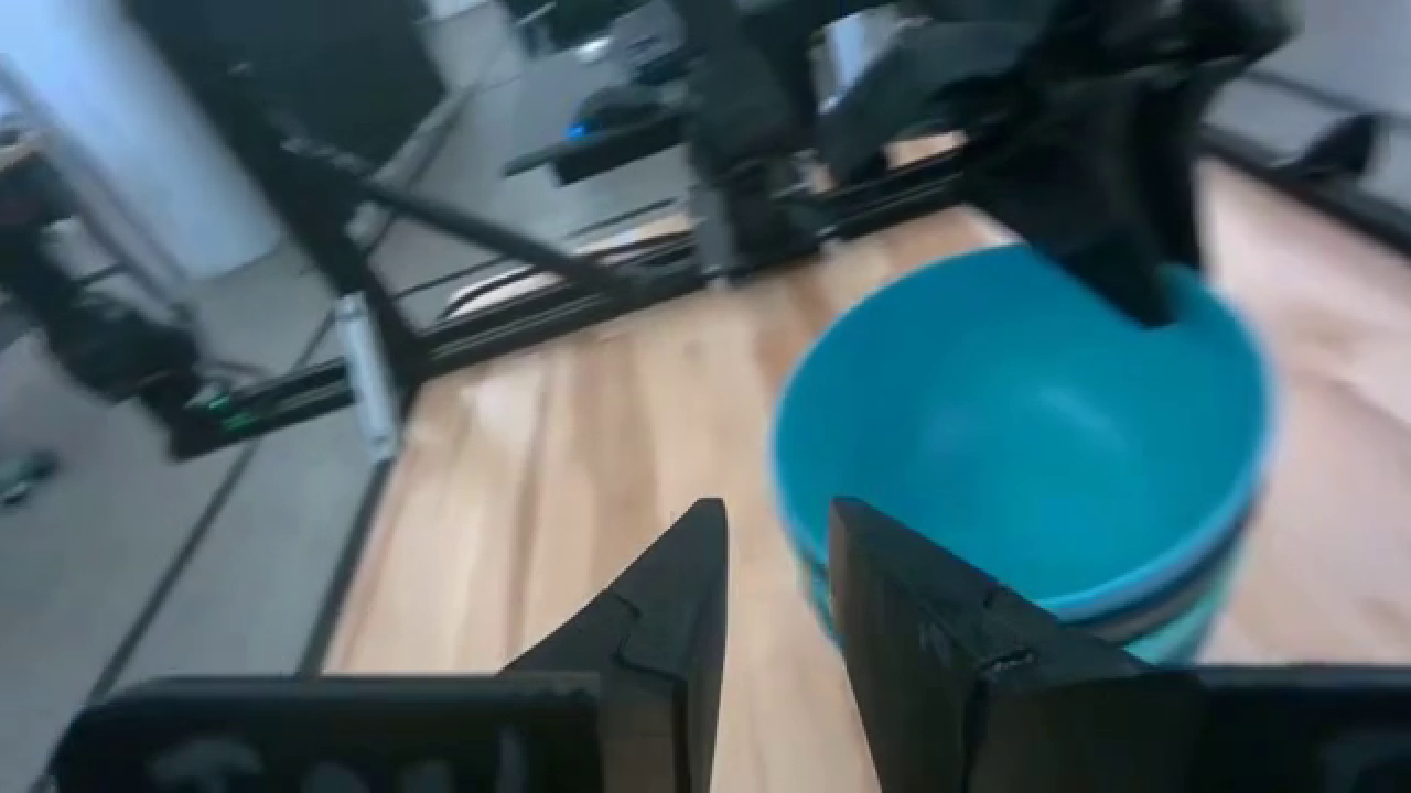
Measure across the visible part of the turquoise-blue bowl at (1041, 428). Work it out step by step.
Real size: about 14.3 cm
Edge pixels: (777, 417), (1259, 474)
Size in pixels = sqrt((1259 - 777)^2 + (474 - 417)^2) = 485 px
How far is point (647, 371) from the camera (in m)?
0.598
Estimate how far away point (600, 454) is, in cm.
53.6
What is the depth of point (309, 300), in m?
3.335
